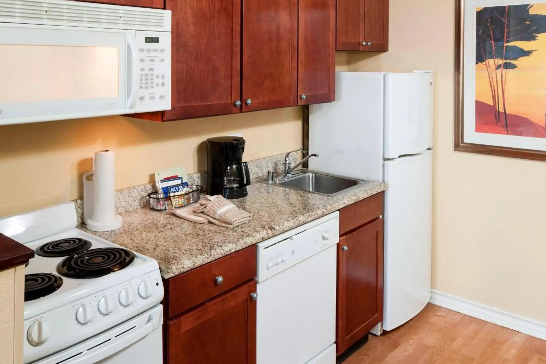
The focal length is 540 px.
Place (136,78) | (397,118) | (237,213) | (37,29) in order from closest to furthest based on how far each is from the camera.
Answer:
(37,29)
(136,78)
(237,213)
(397,118)

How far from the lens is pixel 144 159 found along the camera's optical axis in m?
2.49

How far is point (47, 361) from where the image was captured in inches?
56.7

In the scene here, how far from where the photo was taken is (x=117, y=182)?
7.80ft

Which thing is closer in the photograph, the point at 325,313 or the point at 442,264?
the point at 325,313

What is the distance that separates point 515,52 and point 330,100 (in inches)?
43.0

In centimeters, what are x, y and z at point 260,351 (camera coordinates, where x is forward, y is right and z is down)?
(230, -5, 72)

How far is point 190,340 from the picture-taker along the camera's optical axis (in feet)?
6.34

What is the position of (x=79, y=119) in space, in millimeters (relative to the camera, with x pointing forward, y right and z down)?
(2162, -789, -256)

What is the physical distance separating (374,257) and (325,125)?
0.83 meters

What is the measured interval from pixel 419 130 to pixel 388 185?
435 mm

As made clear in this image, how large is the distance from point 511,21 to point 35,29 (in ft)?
8.54

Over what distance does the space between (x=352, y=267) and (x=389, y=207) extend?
0.44m

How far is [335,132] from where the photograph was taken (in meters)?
3.23

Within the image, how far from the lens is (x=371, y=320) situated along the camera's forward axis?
10.1 feet

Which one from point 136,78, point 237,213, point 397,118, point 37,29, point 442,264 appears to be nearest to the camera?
point 37,29

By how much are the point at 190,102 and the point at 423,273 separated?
1979 millimetres

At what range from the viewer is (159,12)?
2.01 m

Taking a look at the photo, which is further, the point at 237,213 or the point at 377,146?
the point at 377,146

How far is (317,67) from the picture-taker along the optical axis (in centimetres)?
294

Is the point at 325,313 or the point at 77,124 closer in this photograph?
the point at 77,124

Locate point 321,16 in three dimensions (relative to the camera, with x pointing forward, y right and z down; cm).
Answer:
(291, 26, -90)

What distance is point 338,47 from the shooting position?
3.10 m
